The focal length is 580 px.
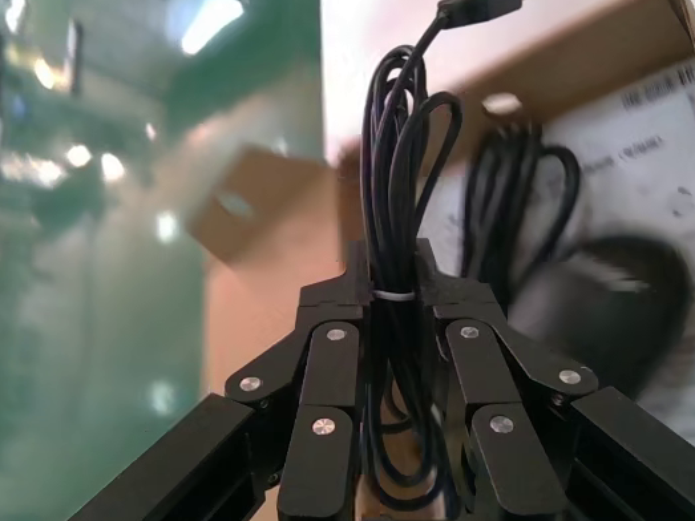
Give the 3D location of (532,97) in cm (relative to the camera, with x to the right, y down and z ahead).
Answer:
(9.6, -8.5, 29.7)

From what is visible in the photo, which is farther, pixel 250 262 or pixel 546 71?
pixel 250 262

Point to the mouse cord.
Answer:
(397, 162)

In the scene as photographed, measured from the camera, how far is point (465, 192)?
0.327 m

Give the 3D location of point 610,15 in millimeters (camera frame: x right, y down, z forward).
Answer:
(115, -108, 249)

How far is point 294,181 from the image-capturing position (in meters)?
0.365

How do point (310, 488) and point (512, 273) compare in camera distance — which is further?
point (512, 273)

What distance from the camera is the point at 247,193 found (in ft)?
1.243

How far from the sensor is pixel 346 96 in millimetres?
431

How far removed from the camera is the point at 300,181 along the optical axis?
364mm

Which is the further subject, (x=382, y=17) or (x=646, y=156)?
(x=382, y=17)

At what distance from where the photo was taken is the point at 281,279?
381 millimetres

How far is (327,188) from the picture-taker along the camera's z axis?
1.147 ft

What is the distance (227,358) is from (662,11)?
34.4cm

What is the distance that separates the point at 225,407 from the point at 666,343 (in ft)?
0.677

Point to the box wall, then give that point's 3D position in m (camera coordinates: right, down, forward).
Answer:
(594, 44), at (0.114, -0.100, 0.264)

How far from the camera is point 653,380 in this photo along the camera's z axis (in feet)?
0.825

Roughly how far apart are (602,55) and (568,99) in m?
0.031

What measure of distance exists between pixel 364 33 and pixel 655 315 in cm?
29.5
